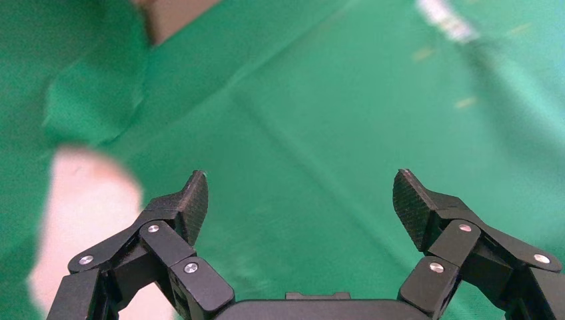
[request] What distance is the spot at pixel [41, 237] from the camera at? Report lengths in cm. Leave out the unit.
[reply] 19.6
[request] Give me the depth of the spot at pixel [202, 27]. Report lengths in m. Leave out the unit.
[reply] 0.262
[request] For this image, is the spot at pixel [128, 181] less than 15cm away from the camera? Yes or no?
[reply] no
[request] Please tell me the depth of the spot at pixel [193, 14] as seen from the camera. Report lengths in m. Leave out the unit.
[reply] 0.263
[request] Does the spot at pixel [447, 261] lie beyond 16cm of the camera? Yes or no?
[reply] no
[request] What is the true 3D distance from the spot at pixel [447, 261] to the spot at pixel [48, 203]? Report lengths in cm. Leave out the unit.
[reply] 24.2
